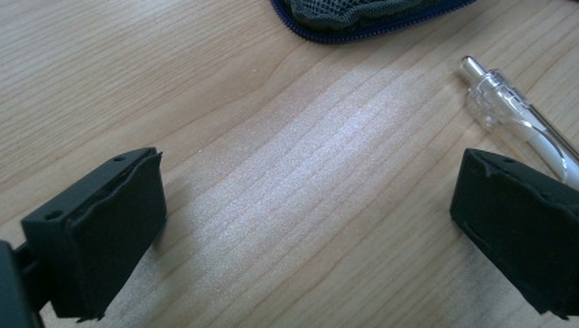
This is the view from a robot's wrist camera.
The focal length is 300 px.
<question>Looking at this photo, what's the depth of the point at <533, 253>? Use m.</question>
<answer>0.061 meters.</answer>
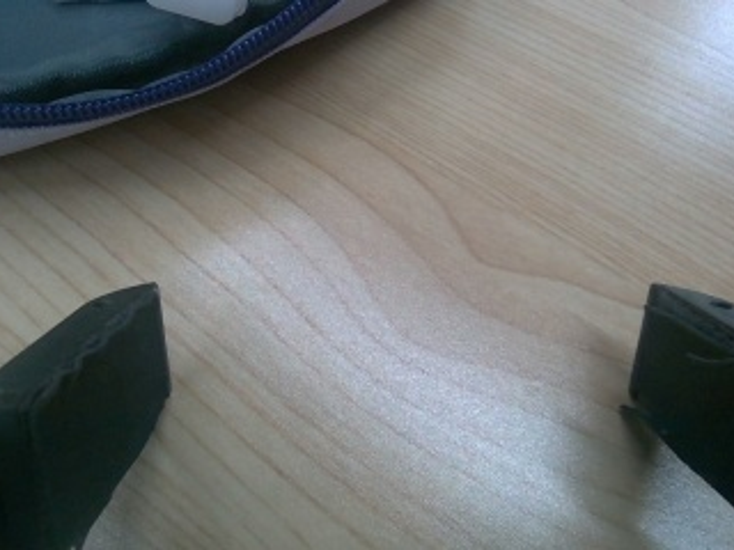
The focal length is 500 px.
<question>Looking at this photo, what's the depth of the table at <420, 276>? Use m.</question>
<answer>0.109 meters.</answer>
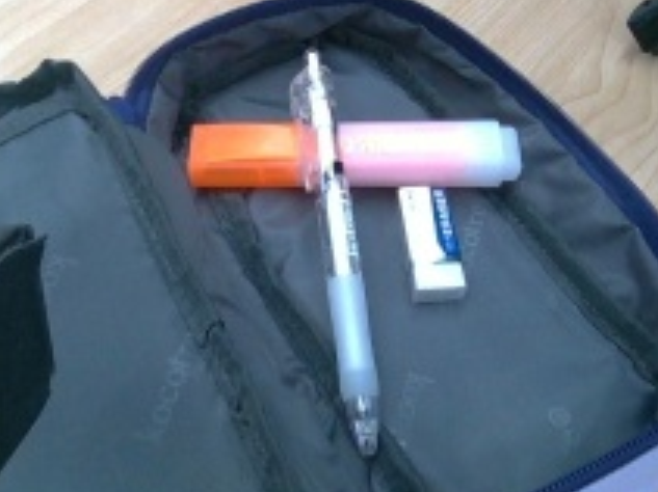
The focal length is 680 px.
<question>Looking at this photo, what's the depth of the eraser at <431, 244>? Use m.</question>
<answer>0.234 meters.</answer>
